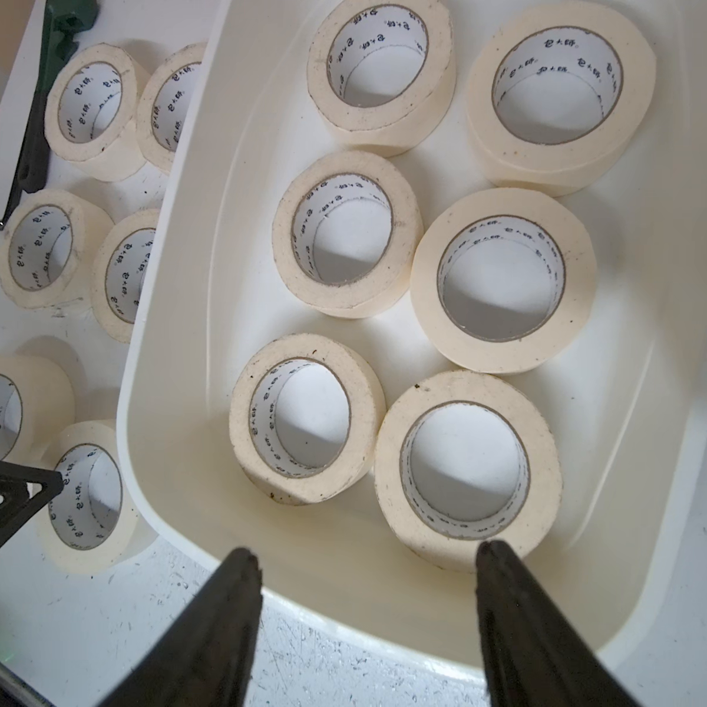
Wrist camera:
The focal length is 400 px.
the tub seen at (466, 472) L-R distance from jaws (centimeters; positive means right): +8
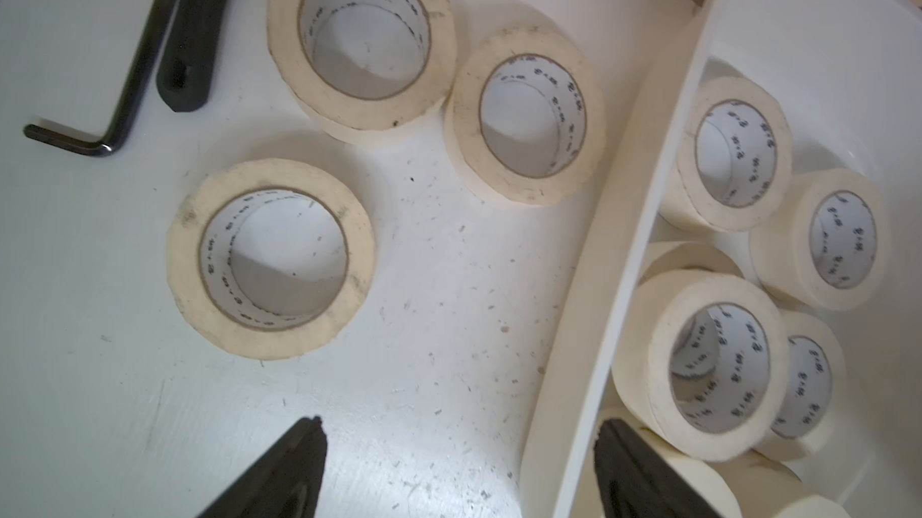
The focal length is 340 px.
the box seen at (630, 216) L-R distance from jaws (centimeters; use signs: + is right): +10
